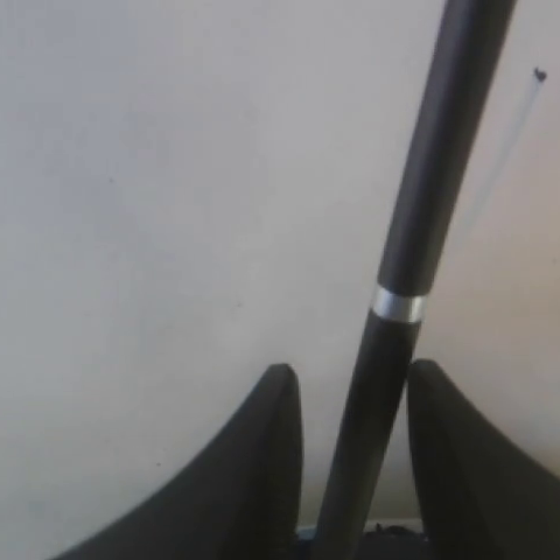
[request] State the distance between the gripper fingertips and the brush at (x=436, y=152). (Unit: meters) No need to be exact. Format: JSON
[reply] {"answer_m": 0.06}
